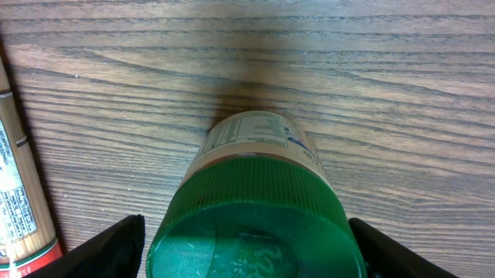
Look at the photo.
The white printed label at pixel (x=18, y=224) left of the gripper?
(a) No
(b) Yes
(b)
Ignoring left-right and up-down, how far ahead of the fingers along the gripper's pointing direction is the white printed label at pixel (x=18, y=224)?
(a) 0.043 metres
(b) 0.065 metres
(a)
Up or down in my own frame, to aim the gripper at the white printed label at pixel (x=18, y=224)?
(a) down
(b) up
(a)
